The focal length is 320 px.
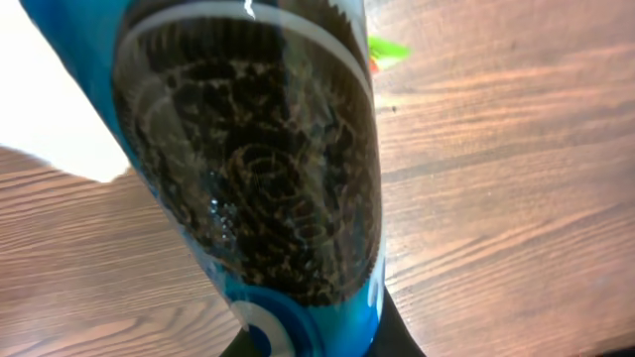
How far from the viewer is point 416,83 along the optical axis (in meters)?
0.29

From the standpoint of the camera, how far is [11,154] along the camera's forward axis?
0.876ft

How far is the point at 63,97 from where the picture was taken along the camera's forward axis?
0.21 metres

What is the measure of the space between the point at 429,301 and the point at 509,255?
3.96 inches

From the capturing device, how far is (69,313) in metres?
0.31

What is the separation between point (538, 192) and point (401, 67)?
196mm

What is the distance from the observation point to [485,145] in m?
0.31

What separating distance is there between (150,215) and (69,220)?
70 millimetres

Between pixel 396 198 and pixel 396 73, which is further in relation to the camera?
pixel 396 198

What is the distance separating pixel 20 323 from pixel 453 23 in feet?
1.61

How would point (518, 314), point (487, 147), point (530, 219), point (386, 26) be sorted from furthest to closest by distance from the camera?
point (518, 314) → point (530, 219) → point (487, 147) → point (386, 26)

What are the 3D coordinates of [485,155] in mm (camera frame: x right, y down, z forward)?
(162, -24, 313)

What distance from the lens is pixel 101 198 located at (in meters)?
0.28

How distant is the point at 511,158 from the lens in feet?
1.04

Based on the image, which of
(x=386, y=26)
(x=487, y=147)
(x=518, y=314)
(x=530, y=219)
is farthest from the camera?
(x=518, y=314)

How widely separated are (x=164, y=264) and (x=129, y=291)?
0.05 m

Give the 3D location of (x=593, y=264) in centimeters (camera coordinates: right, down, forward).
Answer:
(31.2, 9.6, 36.2)

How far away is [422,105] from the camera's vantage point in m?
0.29

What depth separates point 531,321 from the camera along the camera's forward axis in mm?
375

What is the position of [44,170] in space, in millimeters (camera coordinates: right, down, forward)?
(-236, -8, 273)

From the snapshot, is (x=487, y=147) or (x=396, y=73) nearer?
(x=396, y=73)

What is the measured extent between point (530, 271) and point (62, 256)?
0.48 metres
